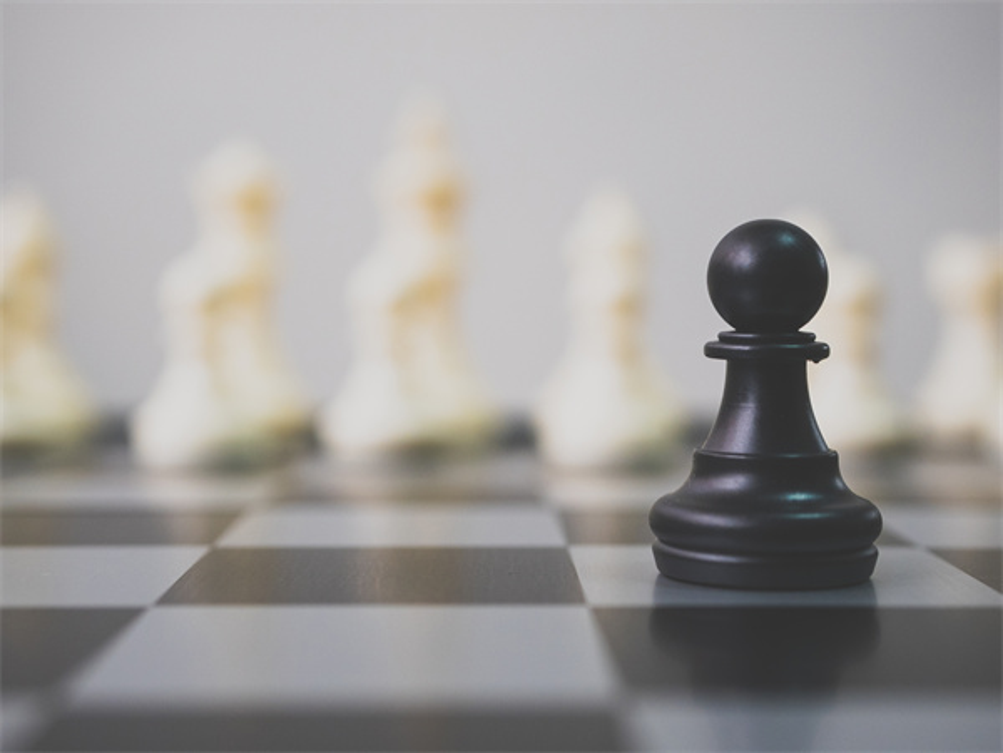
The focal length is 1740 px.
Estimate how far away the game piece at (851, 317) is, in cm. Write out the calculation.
Edges: (816, 215), (847, 453)
Physical size: about 5.5 cm
Apparent size = sqrt((847 - 816)^2 + (453 - 215)^2) = 240 px
Depth = focal length * physical size / apparent size = 1740 * 5.5 / 240 = 39.9 cm
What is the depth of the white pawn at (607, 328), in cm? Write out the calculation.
Edges: (593, 194), (649, 462)
Physical size: about 6.2 cm
Apparent size = sqrt((649 - 593)^2 + (462 - 194)^2) = 274 px
Depth = focal length * physical size / apparent size = 1740 * 6.2 / 274 = 39.4 cm
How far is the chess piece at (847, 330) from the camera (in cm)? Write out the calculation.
Edges: (821, 218), (854, 451)
Physical size: about 5.4 cm
Apparent size = sqrt((854 - 821)^2 + (451 - 218)^2) = 235 px
Depth = focal length * physical size / apparent size = 1740 * 5.4 / 235 = 40.0 cm
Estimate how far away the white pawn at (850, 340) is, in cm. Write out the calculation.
Edges: (820, 218), (852, 452)
Physical size: about 5.4 cm
Apparent size = sqrt((852 - 820)^2 + (452 - 218)^2) = 236 px
Depth = focal length * physical size / apparent size = 1740 * 5.4 / 236 = 39.8 cm
